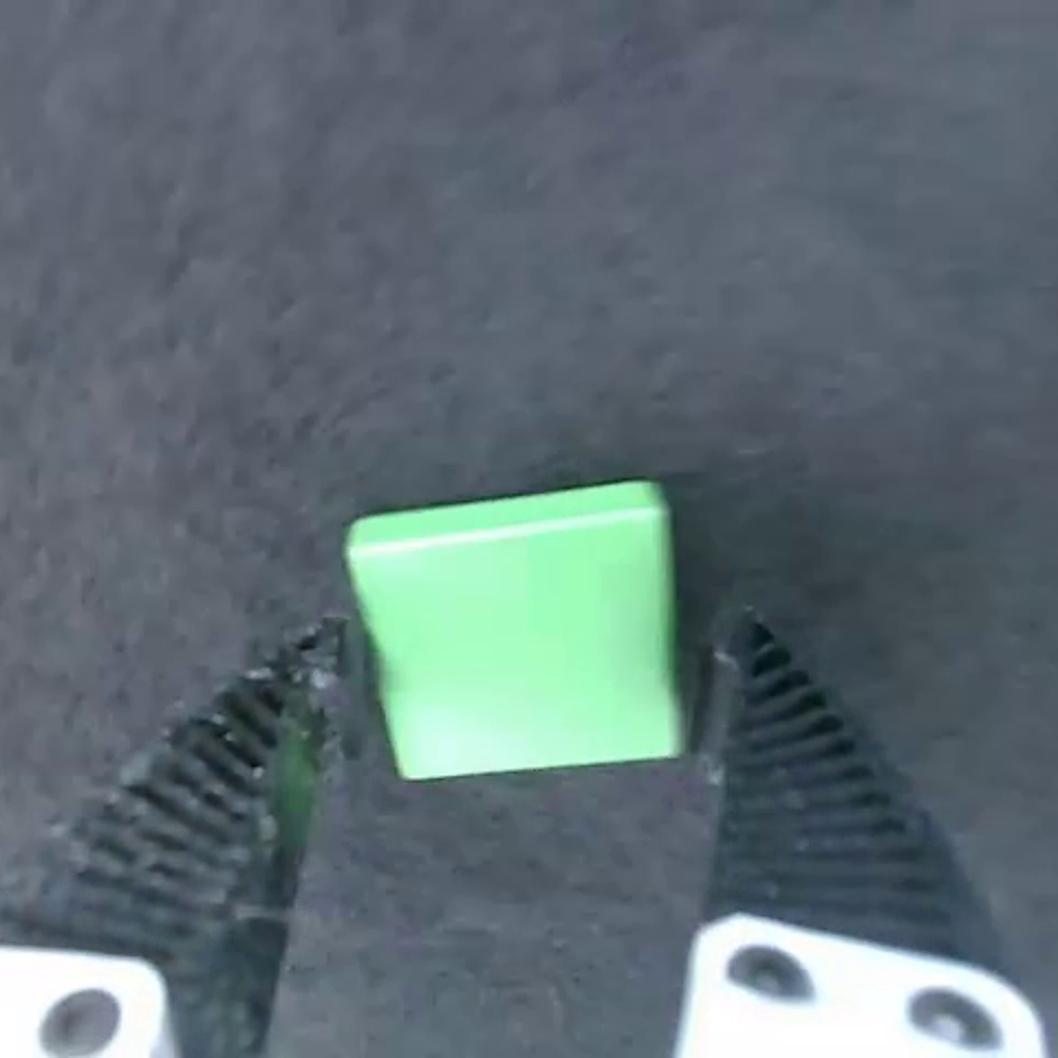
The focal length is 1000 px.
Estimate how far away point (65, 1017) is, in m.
0.072
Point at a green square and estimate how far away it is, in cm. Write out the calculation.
Location: (521, 629)
Edges: (371, 647), (676, 617)
Span in pixels = √((676 − 371)² + (647 − 617)²) = 306 px
Physical span ≈ 3.6 cm
Depth = focal length × physical span / span in pixels = 1000 × 3.6 / 306 = 11.8 cm
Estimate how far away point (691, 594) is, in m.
0.126
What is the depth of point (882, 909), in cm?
8.1
